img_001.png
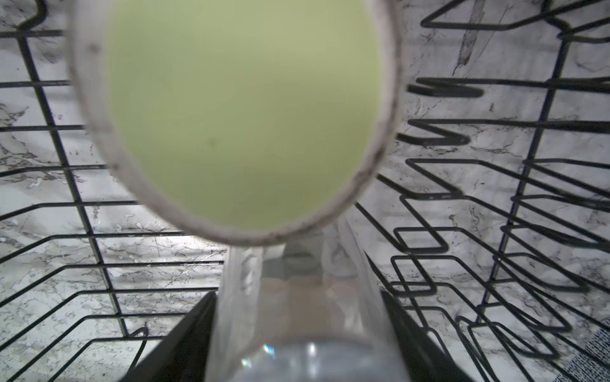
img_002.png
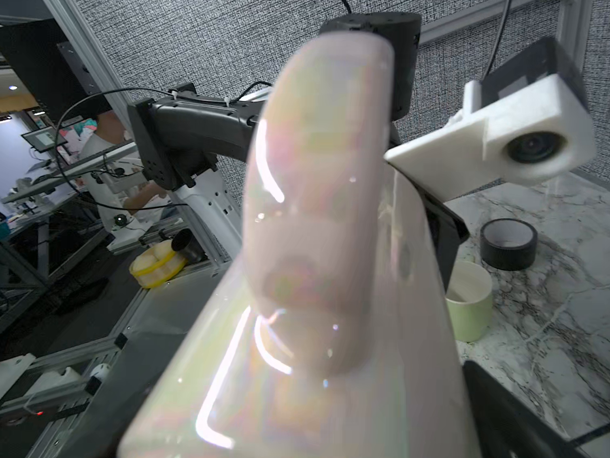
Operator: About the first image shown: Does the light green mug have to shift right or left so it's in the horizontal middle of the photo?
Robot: right
